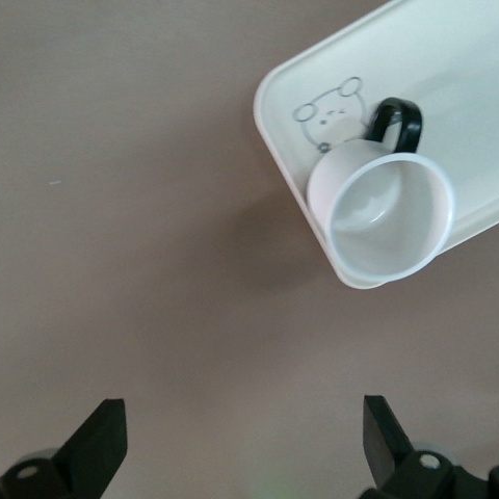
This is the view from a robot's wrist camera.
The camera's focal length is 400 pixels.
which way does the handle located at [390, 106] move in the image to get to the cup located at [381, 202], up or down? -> down
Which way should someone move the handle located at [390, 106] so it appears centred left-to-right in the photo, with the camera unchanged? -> left
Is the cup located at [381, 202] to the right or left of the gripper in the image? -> right
